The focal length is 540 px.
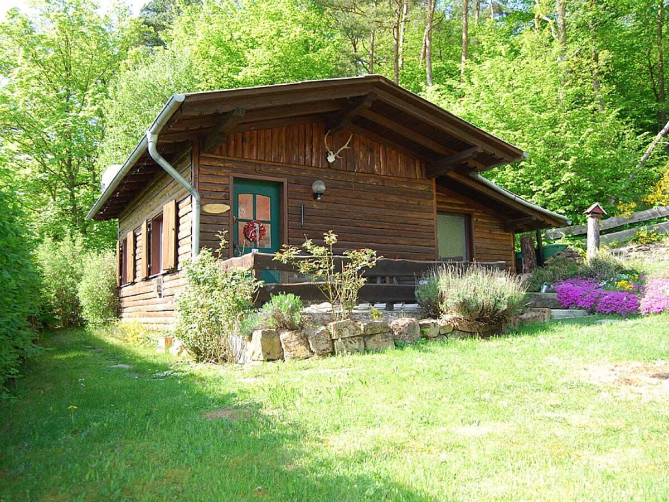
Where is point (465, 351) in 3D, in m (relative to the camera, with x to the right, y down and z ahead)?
(1.65, 1.26, 6.84)

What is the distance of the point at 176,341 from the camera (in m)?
8.70

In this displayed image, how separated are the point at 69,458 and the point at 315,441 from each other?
1.63m

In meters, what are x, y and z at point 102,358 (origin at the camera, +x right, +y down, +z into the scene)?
(-3.70, 1.72, 8.66)

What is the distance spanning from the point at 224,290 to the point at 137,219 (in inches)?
299

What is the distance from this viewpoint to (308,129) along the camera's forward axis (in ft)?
35.4

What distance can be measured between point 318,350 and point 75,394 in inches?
109

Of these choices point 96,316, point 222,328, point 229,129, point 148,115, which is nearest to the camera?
point 222,328

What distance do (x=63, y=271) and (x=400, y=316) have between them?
42.4ft

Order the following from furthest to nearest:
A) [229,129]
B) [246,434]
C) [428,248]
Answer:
[428,248] > [229,129] > [246,434]

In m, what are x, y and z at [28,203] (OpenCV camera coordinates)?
(-4.02, -0.62, 7.14)

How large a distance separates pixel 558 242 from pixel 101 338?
14955mm

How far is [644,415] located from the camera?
4.10 metres

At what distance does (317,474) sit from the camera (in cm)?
317

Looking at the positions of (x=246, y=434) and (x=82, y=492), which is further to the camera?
(x=246, y=434)

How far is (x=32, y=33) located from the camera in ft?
76.7

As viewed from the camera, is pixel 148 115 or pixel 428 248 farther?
pixel 148 115

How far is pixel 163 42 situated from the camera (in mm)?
31953

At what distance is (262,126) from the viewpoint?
10125mm

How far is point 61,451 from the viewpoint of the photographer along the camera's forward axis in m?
3.75

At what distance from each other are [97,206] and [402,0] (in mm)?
16515

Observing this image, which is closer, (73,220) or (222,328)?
(222,328)

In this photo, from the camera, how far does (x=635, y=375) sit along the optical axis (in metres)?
5.37
